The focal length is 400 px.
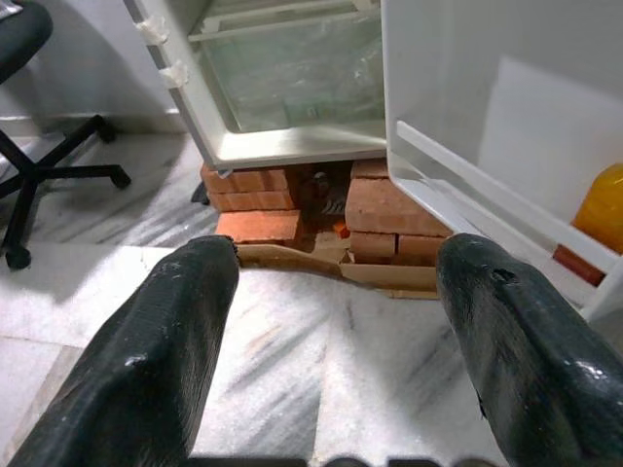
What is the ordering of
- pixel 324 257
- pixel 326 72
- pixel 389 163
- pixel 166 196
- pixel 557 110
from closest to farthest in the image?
pixel 557 110, pixel 389 163, pixel 326 72, pixel 324 257, pixel 166 196

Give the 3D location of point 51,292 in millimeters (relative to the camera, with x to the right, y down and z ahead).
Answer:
(-709, 162, 1028)

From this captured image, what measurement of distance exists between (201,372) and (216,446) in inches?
30.41

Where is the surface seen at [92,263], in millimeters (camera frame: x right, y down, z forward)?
(-616, 87, 1064)

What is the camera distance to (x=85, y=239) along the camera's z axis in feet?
3.695

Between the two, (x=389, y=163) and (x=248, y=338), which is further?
(x=248, y=338)

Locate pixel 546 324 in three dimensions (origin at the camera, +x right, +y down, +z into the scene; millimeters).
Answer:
(35, 14, 60)

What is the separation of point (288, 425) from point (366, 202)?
444 mm

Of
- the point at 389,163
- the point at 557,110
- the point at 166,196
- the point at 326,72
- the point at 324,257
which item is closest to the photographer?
the point at 557,110

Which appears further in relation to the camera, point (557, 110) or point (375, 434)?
point (375, 434)

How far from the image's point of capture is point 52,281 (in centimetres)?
105.1

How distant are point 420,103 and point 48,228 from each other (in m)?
1.183

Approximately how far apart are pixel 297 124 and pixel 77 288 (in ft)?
2.377

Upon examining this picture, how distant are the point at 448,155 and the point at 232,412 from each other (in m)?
0.615

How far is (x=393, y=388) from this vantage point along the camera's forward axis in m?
0.722

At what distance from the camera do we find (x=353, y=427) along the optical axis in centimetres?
69.5

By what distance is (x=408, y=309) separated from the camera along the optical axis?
31.84 inches

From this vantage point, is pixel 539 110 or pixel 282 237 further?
pixel 282 237

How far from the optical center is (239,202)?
0.960m

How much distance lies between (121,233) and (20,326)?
33.0cm

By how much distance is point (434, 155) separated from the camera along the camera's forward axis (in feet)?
1.729

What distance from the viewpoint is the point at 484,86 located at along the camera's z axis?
476 mm

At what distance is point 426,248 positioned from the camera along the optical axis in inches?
30.99
